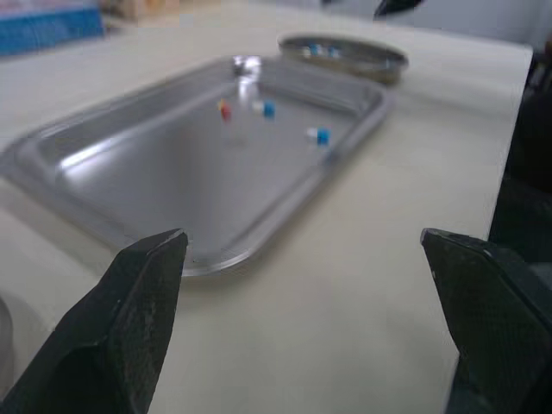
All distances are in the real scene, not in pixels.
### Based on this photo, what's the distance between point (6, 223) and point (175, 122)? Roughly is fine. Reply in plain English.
I get 0.16m.

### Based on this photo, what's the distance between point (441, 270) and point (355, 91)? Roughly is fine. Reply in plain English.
I get 0.30m.

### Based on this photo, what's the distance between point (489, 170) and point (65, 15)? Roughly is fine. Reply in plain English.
I get 0.56m.

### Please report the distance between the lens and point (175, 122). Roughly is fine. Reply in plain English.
The depth is 0.32m.

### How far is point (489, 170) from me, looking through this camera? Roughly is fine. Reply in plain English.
Maybe 0.29m.

